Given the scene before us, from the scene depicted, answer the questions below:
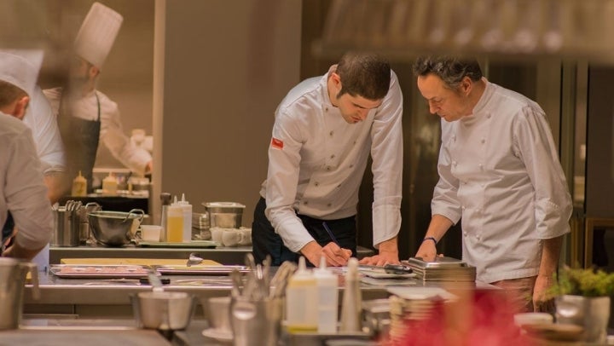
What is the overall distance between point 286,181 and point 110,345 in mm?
2653

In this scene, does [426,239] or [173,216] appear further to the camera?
[173,216]

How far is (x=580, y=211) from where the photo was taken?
30.6ft

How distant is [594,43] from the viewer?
12.6 ft

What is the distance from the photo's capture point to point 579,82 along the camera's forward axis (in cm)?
939

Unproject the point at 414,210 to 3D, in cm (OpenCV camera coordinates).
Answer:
(61, 22, 1119)

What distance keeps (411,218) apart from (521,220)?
16.7ft

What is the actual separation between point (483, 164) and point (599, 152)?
3133mm

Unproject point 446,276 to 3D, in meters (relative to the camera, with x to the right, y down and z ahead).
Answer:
(0.41, 0.30, 5.80)

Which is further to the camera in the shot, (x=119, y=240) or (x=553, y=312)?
(x=119, y=240)

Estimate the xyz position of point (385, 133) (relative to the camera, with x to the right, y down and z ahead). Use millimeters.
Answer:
(278, -141, 7012)

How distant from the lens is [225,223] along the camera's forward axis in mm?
8520

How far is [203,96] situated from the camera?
423 inches

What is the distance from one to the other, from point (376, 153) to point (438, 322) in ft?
11.3

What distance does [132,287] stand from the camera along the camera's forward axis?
5.35 m

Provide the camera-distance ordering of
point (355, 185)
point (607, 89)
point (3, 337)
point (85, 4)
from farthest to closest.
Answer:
point (85, 4) > point (607, 89) > point (355, 185) > point (3, 337)

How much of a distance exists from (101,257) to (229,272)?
1830 mm

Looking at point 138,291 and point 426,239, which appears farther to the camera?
point 426,239

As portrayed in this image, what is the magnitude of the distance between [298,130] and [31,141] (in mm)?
1322

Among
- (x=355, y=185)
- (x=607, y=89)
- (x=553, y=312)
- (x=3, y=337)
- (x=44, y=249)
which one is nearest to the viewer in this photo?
(x=3, y=337)

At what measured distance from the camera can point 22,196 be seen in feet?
18.8

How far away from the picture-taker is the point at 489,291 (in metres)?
3.95

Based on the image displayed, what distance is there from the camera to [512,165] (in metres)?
6.22
